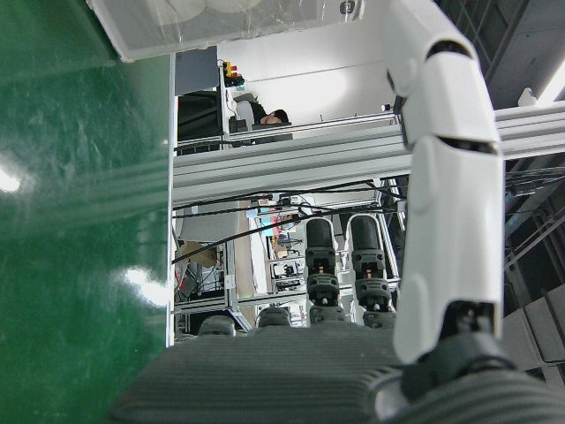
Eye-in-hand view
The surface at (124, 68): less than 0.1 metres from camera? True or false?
false
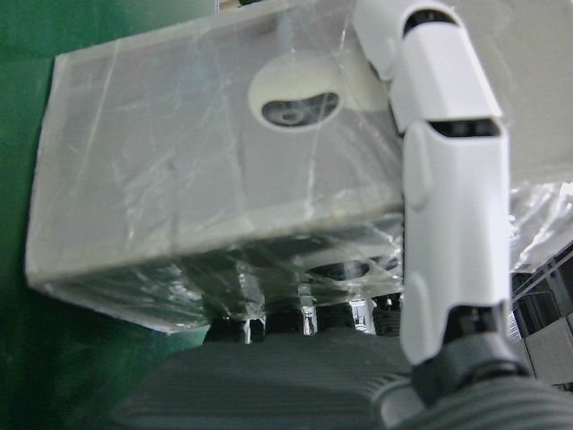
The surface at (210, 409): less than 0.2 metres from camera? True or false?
true
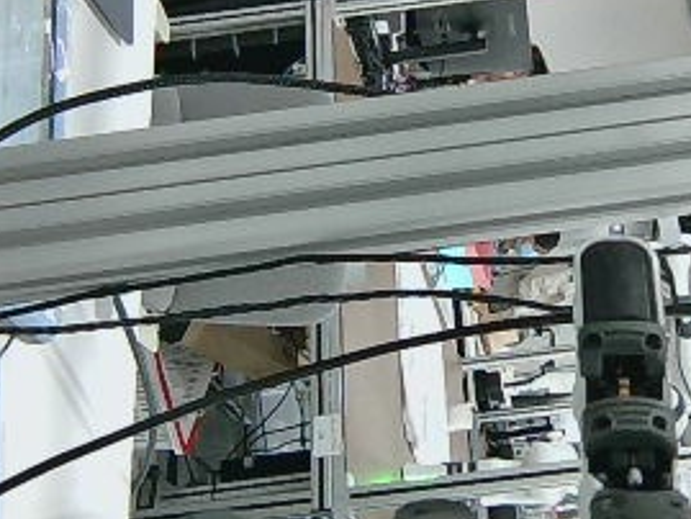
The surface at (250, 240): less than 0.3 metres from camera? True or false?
false
